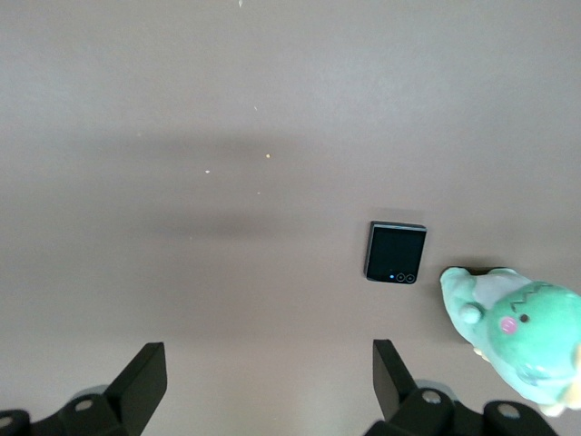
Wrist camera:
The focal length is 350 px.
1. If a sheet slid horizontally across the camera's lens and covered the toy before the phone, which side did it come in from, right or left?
right
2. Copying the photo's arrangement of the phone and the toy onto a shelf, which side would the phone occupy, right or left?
left
